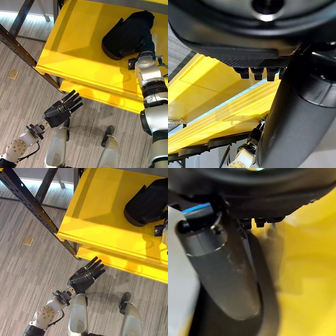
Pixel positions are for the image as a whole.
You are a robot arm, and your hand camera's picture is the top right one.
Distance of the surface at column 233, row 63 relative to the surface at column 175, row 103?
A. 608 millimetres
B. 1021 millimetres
B. 1021 millimetres
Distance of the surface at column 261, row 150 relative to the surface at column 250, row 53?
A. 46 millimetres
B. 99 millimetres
B. 99 millimetres
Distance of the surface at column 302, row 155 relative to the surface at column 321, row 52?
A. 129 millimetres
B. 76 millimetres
B. 76 millimetres
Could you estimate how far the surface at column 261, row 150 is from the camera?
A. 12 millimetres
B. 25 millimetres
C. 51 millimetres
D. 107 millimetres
D. 107 millimetres
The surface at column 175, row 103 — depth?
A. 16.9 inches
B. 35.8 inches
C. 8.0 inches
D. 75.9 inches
B. 35.8 inches
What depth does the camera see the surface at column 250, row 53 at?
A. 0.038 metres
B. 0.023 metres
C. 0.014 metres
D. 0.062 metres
D. 0.062 metres
